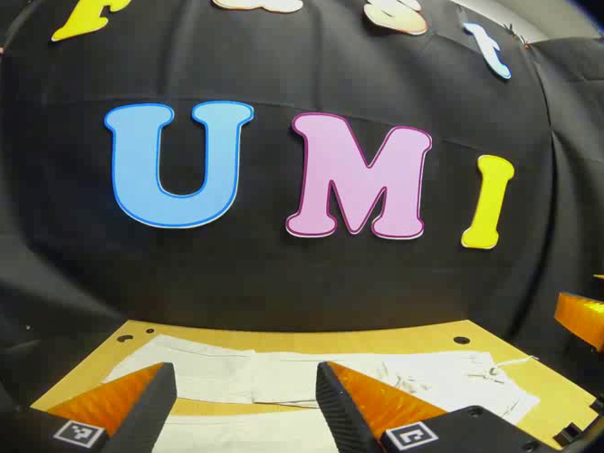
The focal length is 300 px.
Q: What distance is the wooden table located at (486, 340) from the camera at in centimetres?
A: About 62 cm.
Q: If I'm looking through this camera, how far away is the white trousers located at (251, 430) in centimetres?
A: About 33 cm.
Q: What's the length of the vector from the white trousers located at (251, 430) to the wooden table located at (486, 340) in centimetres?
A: About 65 cm.
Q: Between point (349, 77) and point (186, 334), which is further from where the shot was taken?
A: Point (186, 334).
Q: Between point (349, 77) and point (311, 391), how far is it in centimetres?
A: About 72 cm.
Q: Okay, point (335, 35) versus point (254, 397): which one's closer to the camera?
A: Point (254, 397).
